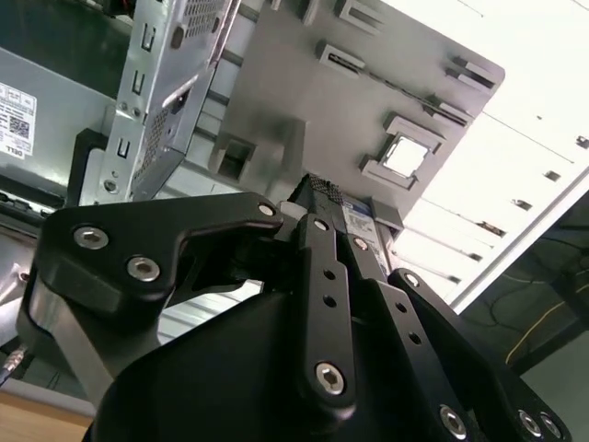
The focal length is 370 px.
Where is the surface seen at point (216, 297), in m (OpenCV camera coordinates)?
(-0.103, 0.107, 0.489)

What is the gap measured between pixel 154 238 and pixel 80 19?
289mm

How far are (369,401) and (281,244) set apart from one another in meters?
0.05

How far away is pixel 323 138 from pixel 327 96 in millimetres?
41

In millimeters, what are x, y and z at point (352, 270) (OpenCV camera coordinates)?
(19, 17, 117)

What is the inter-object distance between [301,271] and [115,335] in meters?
0.05

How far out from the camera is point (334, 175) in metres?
0.38

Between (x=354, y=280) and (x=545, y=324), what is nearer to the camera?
(x=354, y=280)

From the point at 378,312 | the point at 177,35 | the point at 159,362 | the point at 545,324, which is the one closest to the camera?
the point at 159,362

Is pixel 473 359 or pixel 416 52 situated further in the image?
pixel 416 52

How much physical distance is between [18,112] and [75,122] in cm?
3.1

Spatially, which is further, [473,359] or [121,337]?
[473,359]

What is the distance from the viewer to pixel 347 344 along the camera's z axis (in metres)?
0.08

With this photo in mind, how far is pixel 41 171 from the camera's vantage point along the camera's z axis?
0.22 meters

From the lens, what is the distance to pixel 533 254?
140.1cm

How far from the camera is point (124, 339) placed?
71 mm

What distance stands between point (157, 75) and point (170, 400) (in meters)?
0.16

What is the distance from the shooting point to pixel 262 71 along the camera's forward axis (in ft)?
1.08

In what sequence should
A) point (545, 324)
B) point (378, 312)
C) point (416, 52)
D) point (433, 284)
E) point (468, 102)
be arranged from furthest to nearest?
point (545, 324) > point (433, 284) > point (468, 102) > point (416, 52) > point (378, 312)

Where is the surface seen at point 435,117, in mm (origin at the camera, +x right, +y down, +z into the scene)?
(125, -89, 319)

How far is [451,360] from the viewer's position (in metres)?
0.10

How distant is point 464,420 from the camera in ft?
0.23

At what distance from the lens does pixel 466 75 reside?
303 mm
